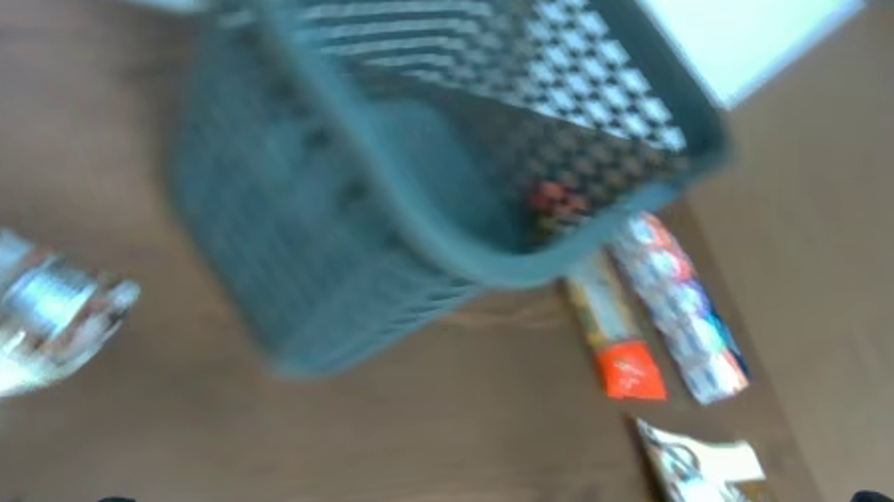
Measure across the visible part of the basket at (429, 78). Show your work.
Actual size: about 45.3 cm
Opposite edges: (177, 206), (641, 8)
Size in the image = sqrt((641 - 177)^2 + (206 - 8)^2) = 504 px
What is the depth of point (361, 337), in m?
0.436
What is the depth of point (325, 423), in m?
0.540
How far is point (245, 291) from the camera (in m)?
0.496
